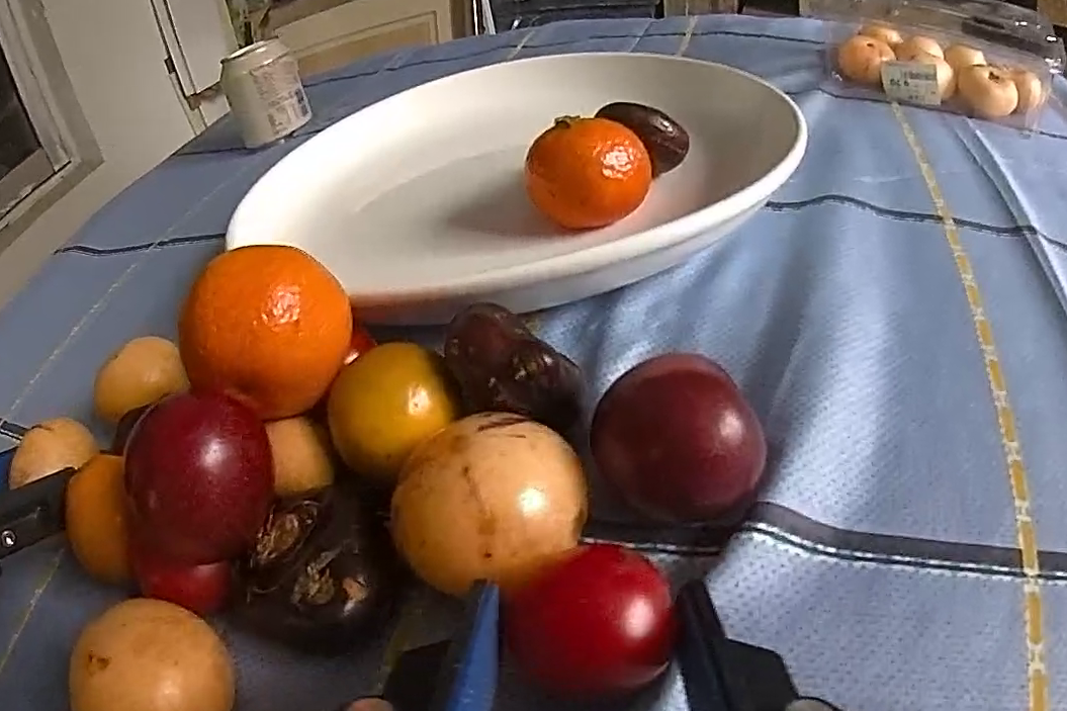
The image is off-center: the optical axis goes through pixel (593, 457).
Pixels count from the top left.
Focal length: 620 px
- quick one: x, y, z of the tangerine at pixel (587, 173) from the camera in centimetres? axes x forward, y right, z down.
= [20.3, 0.0, -9.4]
